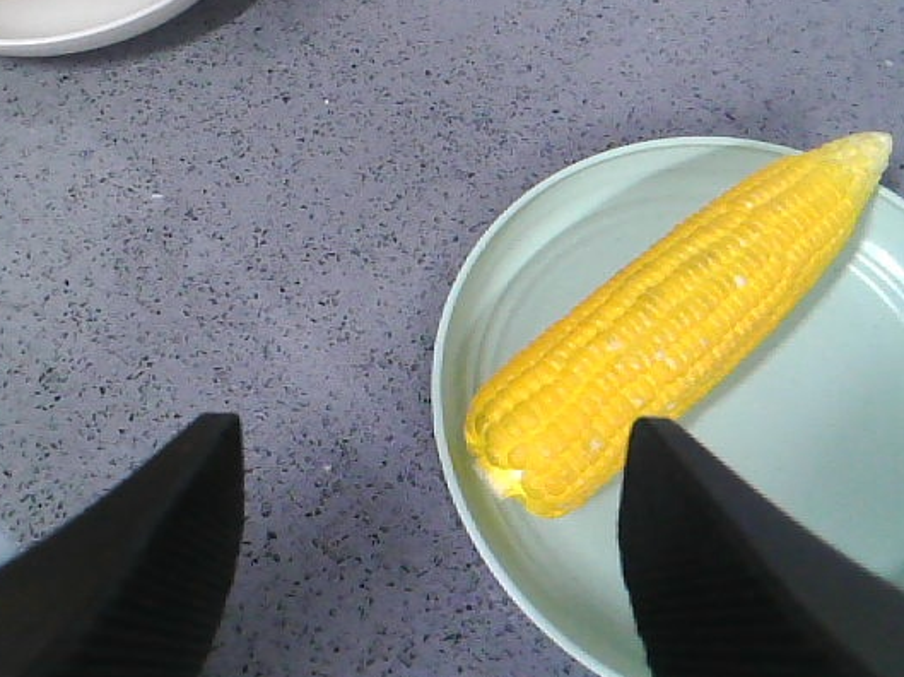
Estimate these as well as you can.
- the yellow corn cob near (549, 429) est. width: 4cm
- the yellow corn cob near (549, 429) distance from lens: 25cm
